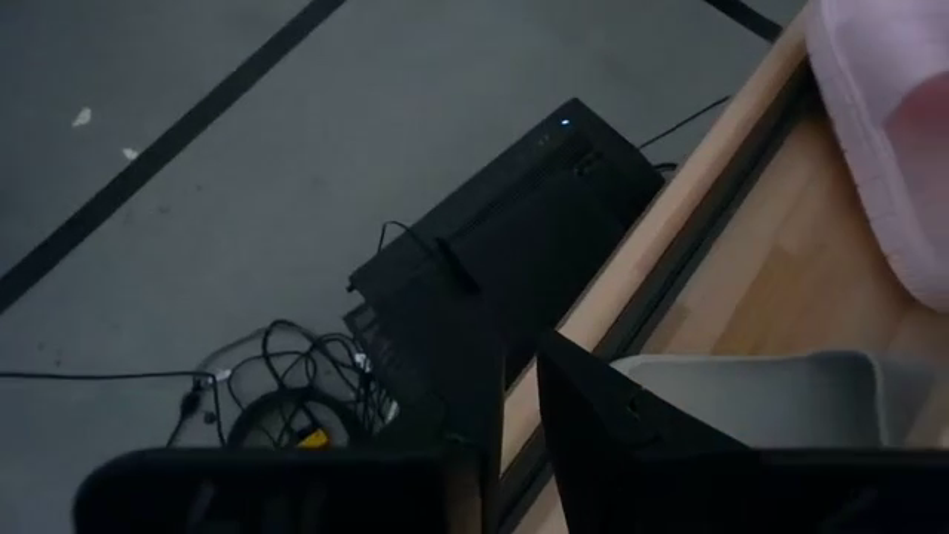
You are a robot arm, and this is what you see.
(1) Distance from the jaw tips to the pink slide along the approach axis? Round it.
Solution: about 23 centimetres
(2) Looking at the image, is the pink slide situated on the gripper's left or right?
Solution: right
(3) Vertical misalignment, gripper frame, to the pink slide: how much and which way? Round it.
Solution: up by 9 centimetres
